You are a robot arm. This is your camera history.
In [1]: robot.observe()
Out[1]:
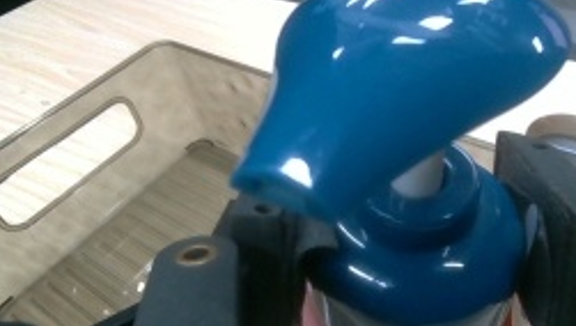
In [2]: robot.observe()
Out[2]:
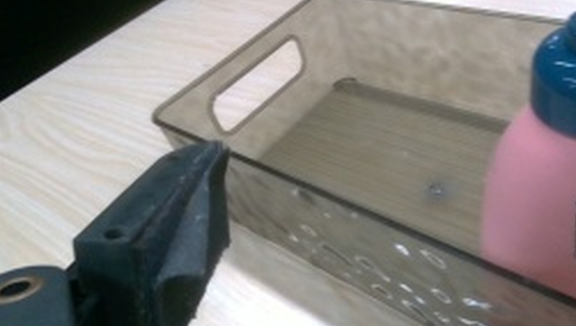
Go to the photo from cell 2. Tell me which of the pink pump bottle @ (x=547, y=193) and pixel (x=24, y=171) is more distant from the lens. Probably pixel (x=24, y=171).
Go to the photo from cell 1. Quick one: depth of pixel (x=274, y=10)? Its depth is about 0.459 m.
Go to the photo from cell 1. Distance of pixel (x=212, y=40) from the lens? 0.440 m from the camera.
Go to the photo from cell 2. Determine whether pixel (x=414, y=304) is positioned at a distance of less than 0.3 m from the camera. yes
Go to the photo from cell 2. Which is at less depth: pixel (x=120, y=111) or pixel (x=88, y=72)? Pretty sure it's pixel (x=120, y=111).
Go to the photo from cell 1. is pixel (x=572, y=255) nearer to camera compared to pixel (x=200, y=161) yes
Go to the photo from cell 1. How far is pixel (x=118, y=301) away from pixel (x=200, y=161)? I'd say 0.098 m.
